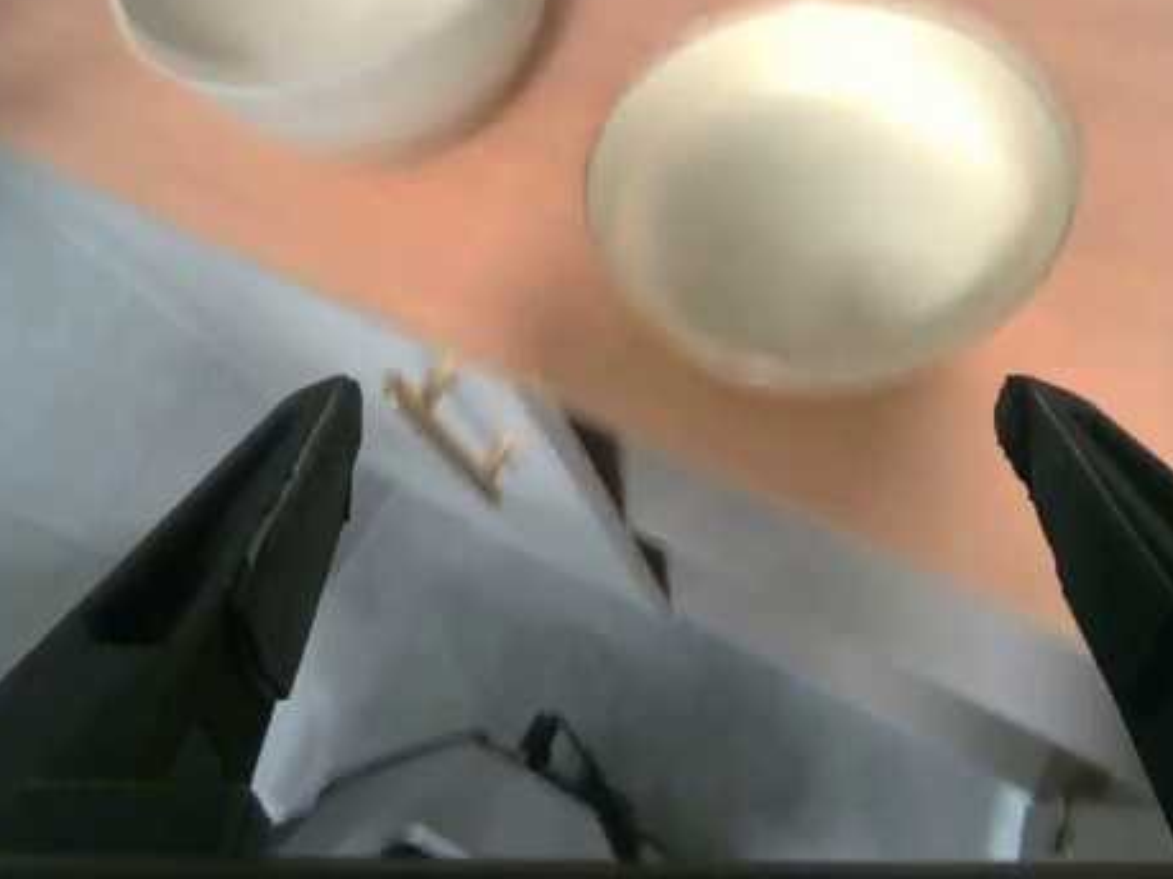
Width-wise, the bowl at pixel column 834, row 167 comes in at 5.7 in.
The range from the camera to the bowl at pixel column 834, row 167 is 11.1 in.
